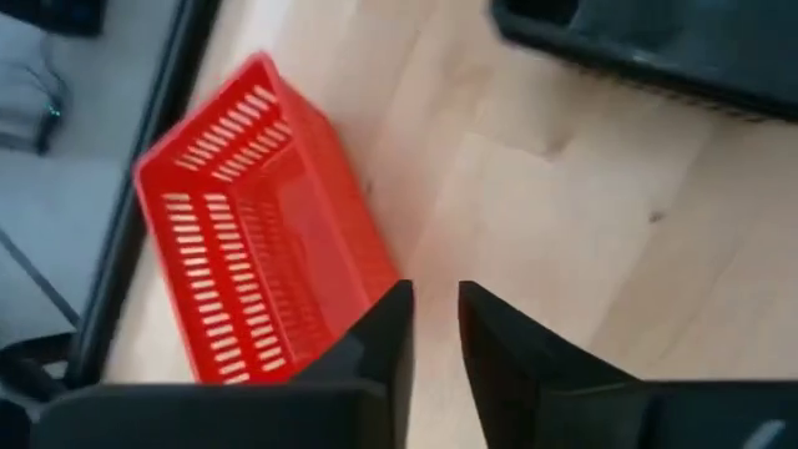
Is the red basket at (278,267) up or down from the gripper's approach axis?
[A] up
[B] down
[B] down

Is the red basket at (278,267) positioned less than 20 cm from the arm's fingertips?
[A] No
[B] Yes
[B] Yes

